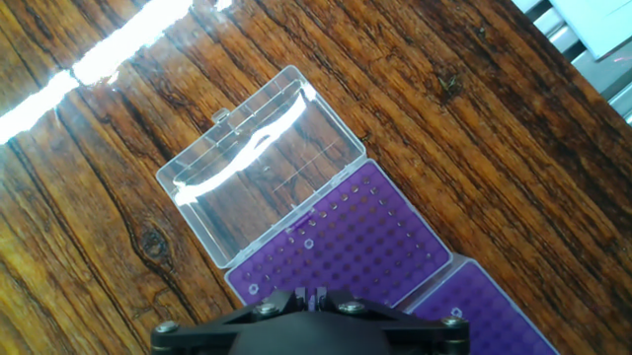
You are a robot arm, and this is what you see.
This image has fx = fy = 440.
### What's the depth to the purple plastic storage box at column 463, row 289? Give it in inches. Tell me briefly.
About 10.8 inches from the camera.

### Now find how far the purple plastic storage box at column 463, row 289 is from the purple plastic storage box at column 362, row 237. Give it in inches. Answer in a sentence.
My estimate is 2.7 inches.

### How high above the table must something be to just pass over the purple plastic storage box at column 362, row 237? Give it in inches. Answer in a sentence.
Its top is 1.8 inches up.

